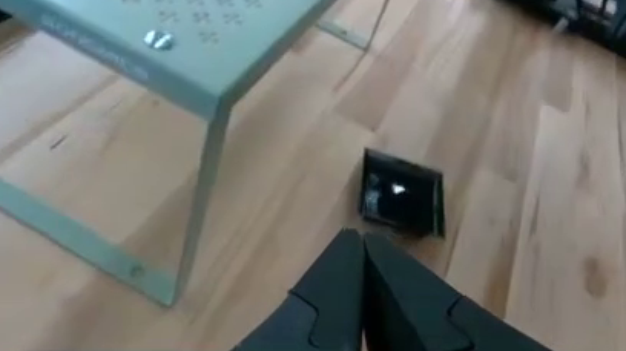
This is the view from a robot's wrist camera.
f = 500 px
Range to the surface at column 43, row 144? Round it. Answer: Approx. 30cm.
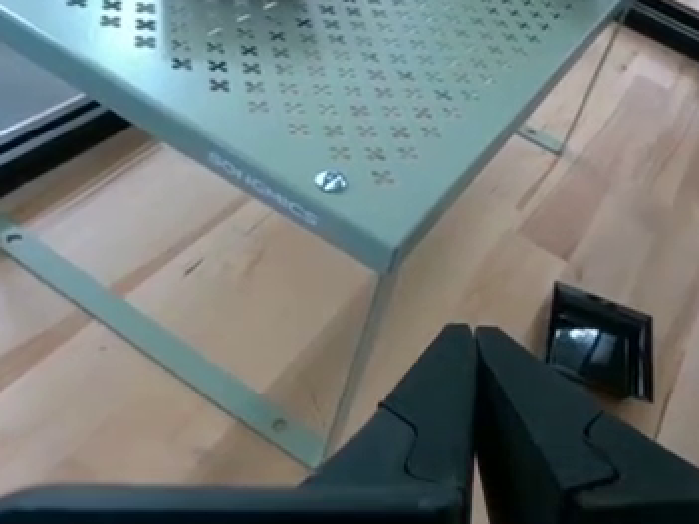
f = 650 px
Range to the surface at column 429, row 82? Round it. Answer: Approx. 23cm.
